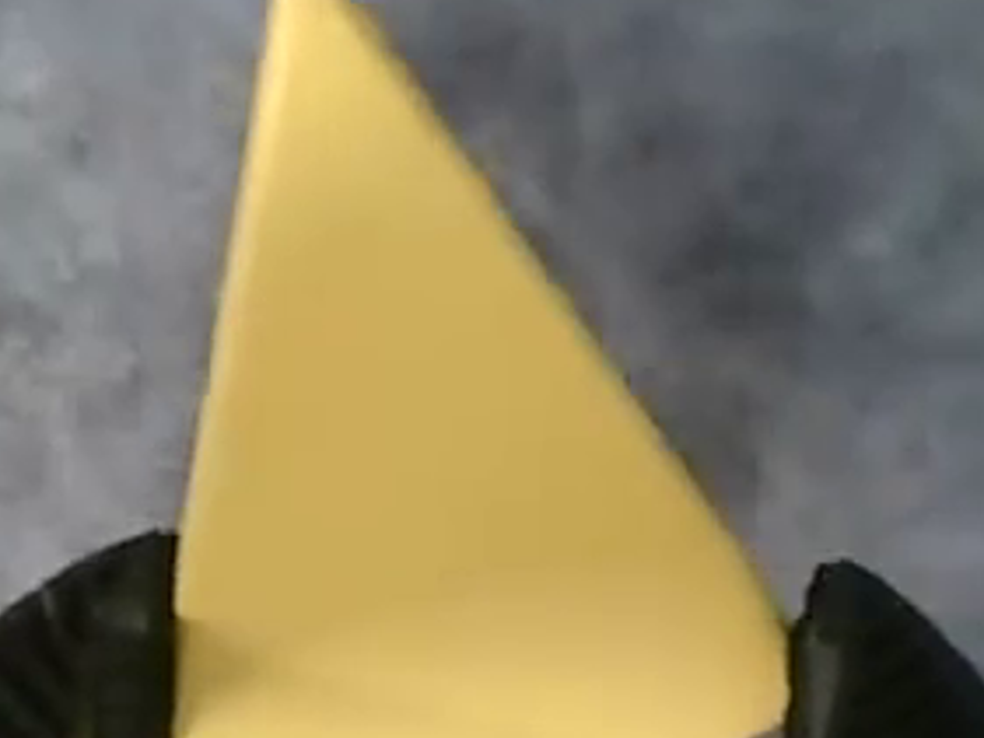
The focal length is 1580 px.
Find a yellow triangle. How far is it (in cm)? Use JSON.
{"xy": [474, 620], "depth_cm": 11.6}
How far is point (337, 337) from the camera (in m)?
0.108
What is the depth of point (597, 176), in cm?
12.3
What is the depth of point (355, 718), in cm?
11.9
